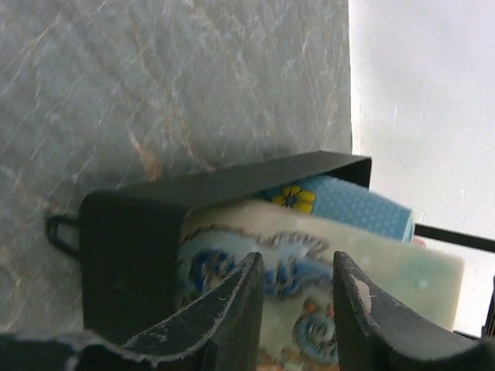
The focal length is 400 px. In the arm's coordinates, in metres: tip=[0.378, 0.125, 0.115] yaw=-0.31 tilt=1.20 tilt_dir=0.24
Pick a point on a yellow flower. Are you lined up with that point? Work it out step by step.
Yellow flower: pixel (296, 197)
Where the gripper would land if lowered vertically: (92, 217)
Gap right in the image ≈ 0.093 m
Gap up in the image ≈ -0.012 m (measured in the arm's xy plane; from this camera angle, the point appears above the landing spot)
Image right, in the arm's axes = (cos(yaw), sin(yaw)) = (cos(-0.31), sin(-0.31)) = (0.952, -0.305)
Image up, in the arm's axes = (-sin(yaw), cos(yaw)) = (0.305, 0.952)
Move = gap right × image right + gap up × image up = 0.093 × (0.952, -0.305) + (-0.012) × (0.305, 0.952) = (0.085, -0.040) m
Goal = tip + move = (0.378, 0.125) + (0.085, -0.040) = (0.463, 0.085) m
Distance to move = √(0.085² + (-0.040)²) = 0.094 m
Lined up (within 0.02 m)? 0.094 ≥ 0.02, so no
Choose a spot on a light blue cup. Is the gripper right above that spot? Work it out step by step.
Light blue cup: pixel (323, 196)
Where the gripper would land if lowered vertically: (92, 217)
Gap right in the image ≈ 0.101 m
Gap up in the image ≈ -0.012 m (measured in the arm's xy plane; from this camera angle, the point appears above the landing spot)
Image right, in the arm's axes = (cos(yaw), sin(yaw)) = (cos(-0.31), sin(-0.31)) = (0.952, -0.305)
Image up, in the arm's axes = (-sin(yaw), cos(yaw)) = (0.305, 0.952)
Move = gap right × image right + gap up × image up = 0.101 × (0.952, -0.305) + (-0.012) × (0.305, 0.952) = (0.092, -0.042) m
Goal = tip + move = (0.378, 0.125) + (0.092, -0.042) = (0.470, 0.083) m
Distance to move = √(0.092² + (-0.042)²) = 0.101 m
Lined up (within 0.02 m)? 0.101 ≥ 0.02, so no
